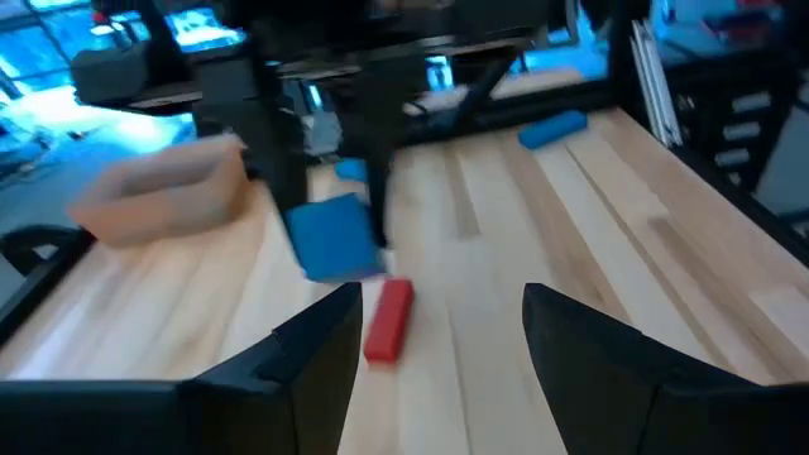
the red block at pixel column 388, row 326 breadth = 2.6cm
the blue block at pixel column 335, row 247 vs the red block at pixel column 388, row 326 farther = the red block
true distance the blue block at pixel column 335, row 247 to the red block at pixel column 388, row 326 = 17.6cm
